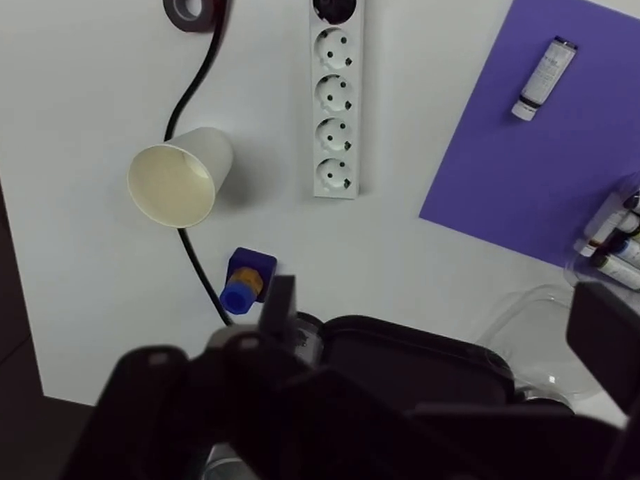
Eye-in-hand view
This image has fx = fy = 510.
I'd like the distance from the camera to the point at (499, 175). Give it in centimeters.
55.2 cm

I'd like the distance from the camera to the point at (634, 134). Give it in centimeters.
50.7 cm

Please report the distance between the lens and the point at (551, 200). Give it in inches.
21.9 in

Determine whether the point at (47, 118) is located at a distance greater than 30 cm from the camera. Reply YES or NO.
YES

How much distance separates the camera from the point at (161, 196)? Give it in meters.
0.522 m

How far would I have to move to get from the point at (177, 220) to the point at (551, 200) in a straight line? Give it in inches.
15.9 in

